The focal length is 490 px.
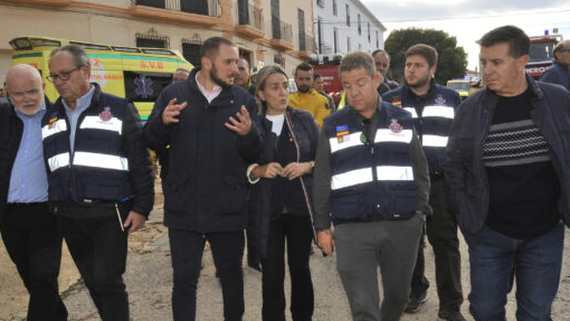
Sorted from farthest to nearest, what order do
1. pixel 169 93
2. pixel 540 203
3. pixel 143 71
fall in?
pixel 143 71, pixel 169 93, pixel 540 203

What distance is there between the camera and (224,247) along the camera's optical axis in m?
3.08

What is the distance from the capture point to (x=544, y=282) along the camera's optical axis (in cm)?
254

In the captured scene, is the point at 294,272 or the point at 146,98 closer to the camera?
the point at 294,272

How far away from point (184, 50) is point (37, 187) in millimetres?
17295

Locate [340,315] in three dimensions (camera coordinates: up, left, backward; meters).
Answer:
(-1.23, -0.44, -3.86)

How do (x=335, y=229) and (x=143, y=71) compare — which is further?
(x=143, y=71)

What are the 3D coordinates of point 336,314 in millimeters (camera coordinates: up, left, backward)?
(-1232, -415, -3881)

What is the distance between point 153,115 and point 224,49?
59cm

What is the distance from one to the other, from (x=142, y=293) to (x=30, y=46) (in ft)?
29.1

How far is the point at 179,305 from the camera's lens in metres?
2.99

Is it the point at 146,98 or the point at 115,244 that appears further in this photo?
the point at 146,98

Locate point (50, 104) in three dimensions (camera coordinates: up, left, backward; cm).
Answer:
(38, 159, -331)

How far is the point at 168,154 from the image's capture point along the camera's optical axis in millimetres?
3082

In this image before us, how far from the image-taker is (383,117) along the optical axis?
2931mm

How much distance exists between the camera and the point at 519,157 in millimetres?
2583

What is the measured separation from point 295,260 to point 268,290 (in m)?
0.29

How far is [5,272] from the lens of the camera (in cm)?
498

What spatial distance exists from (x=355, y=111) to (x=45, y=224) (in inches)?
83.5

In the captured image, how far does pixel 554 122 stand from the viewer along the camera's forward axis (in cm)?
252

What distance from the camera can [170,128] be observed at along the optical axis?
298 cm

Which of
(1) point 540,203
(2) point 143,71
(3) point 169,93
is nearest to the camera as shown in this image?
(1) point 540,203

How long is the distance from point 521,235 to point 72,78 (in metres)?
2.71
